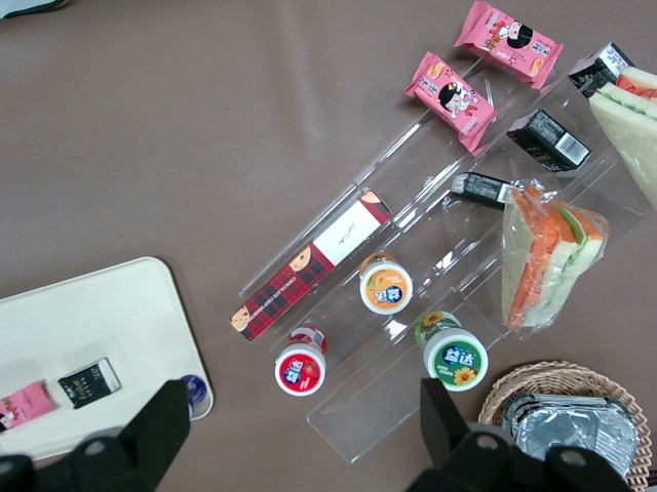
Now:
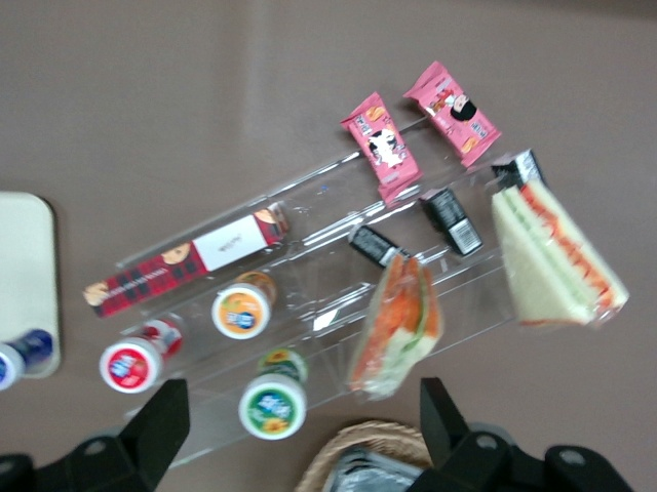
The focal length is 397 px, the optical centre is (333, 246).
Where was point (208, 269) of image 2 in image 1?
[334, 264]
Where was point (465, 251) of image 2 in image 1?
[577, 162]
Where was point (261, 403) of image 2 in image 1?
[447, 357]
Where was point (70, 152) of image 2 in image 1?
[166, 208]
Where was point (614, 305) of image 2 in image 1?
out of view
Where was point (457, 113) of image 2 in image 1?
[514, 41]
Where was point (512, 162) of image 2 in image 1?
[597, 60]
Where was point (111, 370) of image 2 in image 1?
[286, 379]
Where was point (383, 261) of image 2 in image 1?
[500, 199]
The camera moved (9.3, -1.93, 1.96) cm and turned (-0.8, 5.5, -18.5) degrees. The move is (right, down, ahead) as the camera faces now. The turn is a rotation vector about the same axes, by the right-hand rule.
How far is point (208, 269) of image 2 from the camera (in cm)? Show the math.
Same point in image 1: (334, 264)
Lens distortion: small
Without the rotation = (334, 264) rotated by (0.8, -5.5, 18.5) degrees = (292, 252)
Disparity in x = 292 - 208 = 84 px
Pixels from centre = 292 - 333 = -41 px
Depth = (focal length · move right - pixels from centre · move ahead) / disparity = (397 · 9.3 - (-41) · 1.96) / 84 = (3692.1 - (-80.36)) / 84 = 3772.46 / 84 = 44.9 cm
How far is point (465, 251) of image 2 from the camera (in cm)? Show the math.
Same point in image 1: (577, 162)
Lens distortion: small
Without the rotation = (577, 162) rotated by (0.8, -5.5, 18.5) degrees = (542, 233)
Disparity in x = 542 - 465 = 77 px
Pixels from centre = 542 - 333 = 209 px
Depth = (focal length · move right - pixels from centre · move ahead) / disparity = (397 · 9.3 - 209 · 1.96) / 77 = (3692.1 - 409.64) / 77 = 3282.46 / 77 = 42.6 cm
